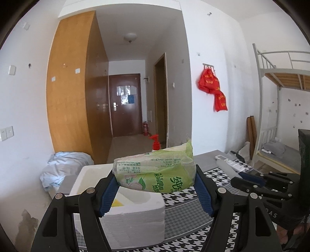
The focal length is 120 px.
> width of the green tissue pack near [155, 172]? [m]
Around 0.038 m
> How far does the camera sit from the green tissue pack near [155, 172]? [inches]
Around 3.8 in
